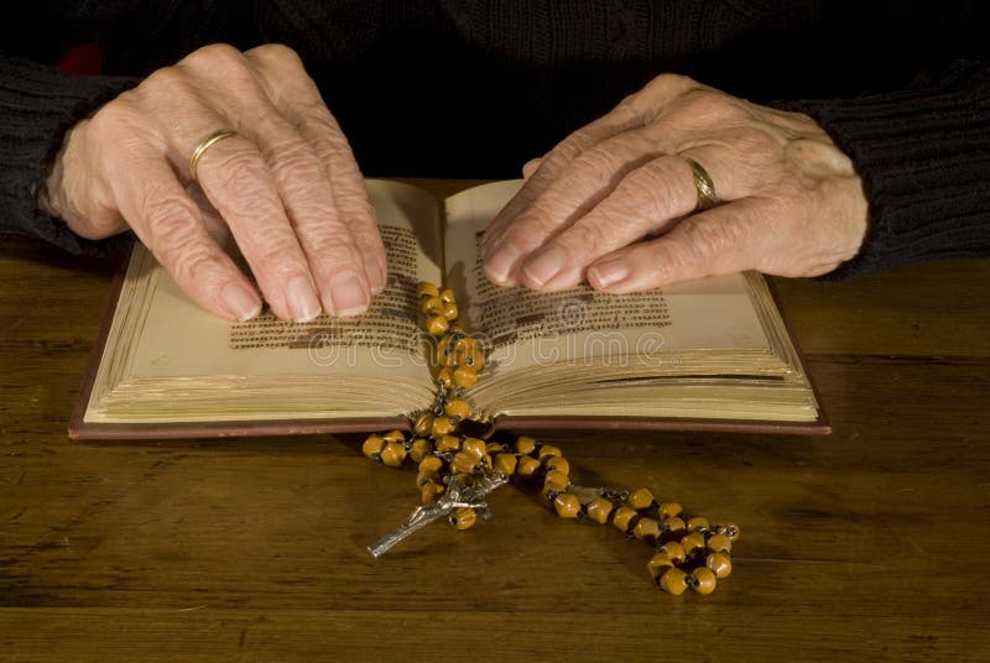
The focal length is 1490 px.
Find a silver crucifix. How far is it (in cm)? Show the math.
Position in the image: (444, 507)
Opposite edges: (368, 549), (505, 475)
Size in the image = sqrt((505 - 368)^2 + (549 - 475)^2) = 156 px
Physical size: about 4.8 cm
Depth = focal length * physical size / size in the image = 1490 * 4.8 / 156 = 45.8 cm
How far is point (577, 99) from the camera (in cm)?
70.2
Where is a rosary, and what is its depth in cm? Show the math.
Position in the image: (530, 461)
Opposite edges: (422, 413), (723, 577)
Size in the image = sqrt((723 - 422)^2 + (577 - 413)^2) = 343 px
Physical size: about 10.6 cm
Depth = focal length * physical size / size in the image = 1490 * 10.6 / 343 = 46.0 cm
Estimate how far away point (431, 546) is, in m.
0.45
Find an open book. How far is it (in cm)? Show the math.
Position in the image: (397, 360)
Opposite edges: (94, 354), (793, 348)
Size in the image = sqrt((793 - 94)^2 + (354 - 348)^2) = 699 px
Physical size: about 22.9 cm
Depth = focal length * physical size / size in the image = 1490 * 22.9 / 699 = 48.8 cm
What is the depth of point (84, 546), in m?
0.44
